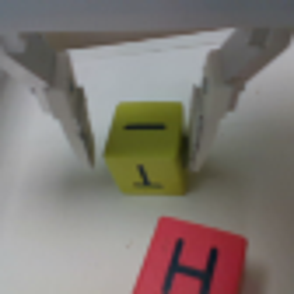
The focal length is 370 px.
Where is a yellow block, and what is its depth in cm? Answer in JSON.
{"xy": [148, 148], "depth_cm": 18.3}
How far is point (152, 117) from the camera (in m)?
0.192
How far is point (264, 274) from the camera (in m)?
0.165
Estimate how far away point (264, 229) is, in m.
0.177
